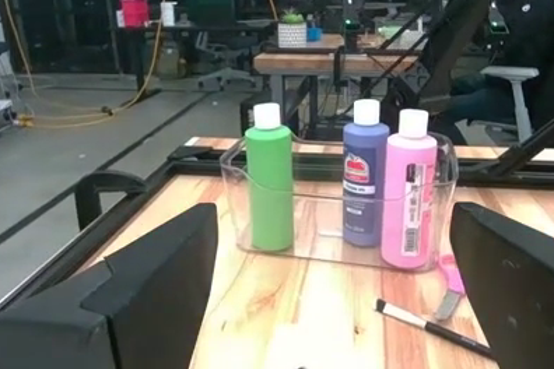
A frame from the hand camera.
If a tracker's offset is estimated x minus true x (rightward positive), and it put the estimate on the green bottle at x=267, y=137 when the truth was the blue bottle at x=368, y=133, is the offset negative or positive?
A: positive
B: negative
B
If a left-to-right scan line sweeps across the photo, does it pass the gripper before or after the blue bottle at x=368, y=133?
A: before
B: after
A
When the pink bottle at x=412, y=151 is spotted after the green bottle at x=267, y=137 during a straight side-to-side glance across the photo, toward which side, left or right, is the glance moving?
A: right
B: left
A
